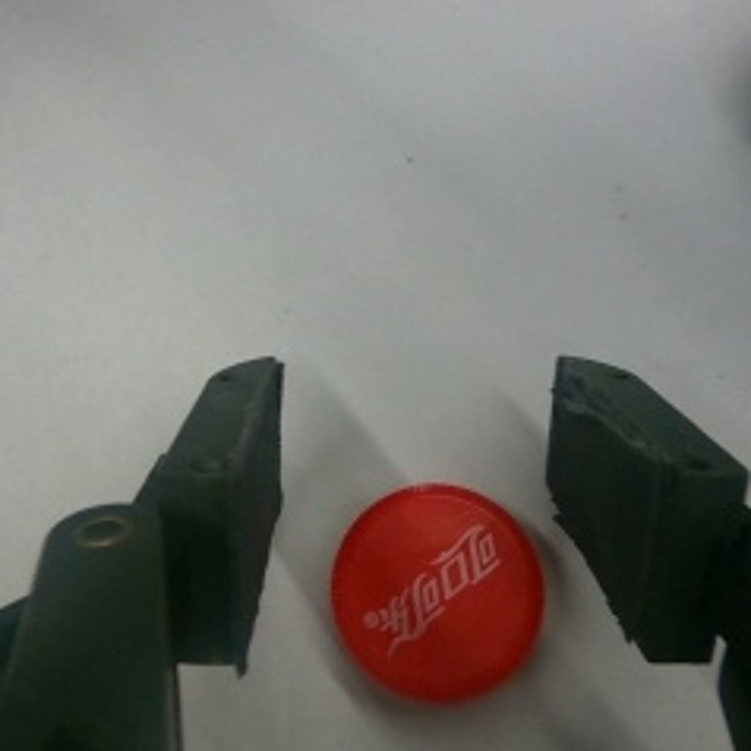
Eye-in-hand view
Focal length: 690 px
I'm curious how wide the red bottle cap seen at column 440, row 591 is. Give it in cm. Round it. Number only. 3
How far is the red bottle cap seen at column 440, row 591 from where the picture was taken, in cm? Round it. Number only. 10
